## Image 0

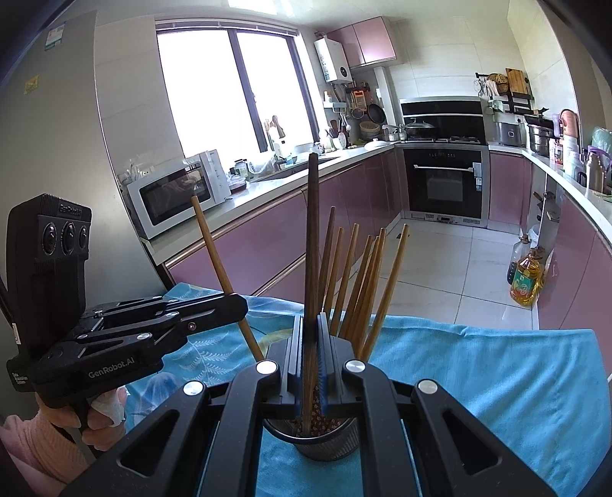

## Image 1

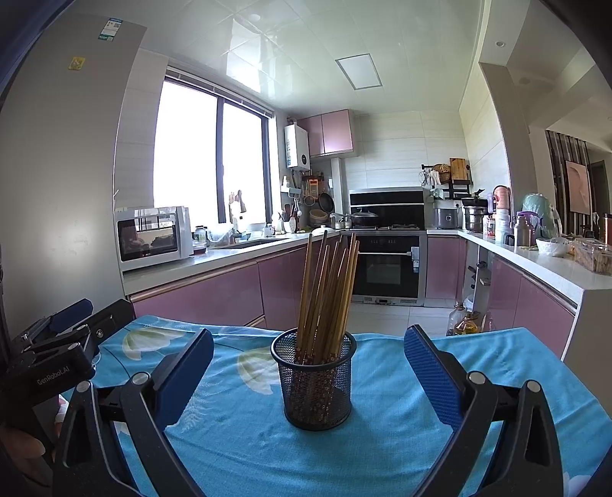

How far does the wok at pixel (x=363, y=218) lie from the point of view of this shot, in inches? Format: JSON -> {"estimate_in": 98.8}
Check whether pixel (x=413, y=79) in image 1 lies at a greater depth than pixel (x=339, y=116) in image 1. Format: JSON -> {"estimate": false}
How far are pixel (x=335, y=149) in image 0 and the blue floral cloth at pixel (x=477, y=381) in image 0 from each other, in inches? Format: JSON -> {"estimate_in": 90.7}
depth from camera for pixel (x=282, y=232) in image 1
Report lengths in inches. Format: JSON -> {"estimate_in": 98.0}
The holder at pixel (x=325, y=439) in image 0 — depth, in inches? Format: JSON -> {"estimate_in": 5.2}
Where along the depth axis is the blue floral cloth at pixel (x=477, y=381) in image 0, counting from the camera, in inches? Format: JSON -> {"estimate_in": 7.9}
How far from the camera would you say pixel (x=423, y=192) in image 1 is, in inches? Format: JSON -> {"estimate_in": 94.7}
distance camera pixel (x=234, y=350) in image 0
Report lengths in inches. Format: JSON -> {"estimate_in": 13.9}
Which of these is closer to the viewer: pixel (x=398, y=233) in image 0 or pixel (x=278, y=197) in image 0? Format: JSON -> {"estimate": "pixel (x=278, y=197) in image 0"}
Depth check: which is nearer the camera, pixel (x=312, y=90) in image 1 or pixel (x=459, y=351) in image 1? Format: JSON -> {"estimate": "pixel (x=459, y=351) in image 1"}
